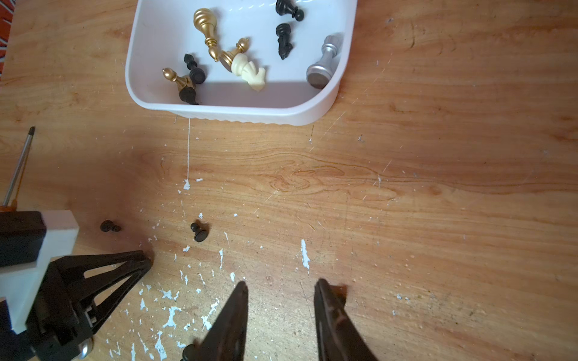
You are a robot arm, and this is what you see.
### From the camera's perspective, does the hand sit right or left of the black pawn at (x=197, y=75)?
right

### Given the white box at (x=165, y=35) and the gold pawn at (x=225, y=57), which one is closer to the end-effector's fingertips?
the gold pawn

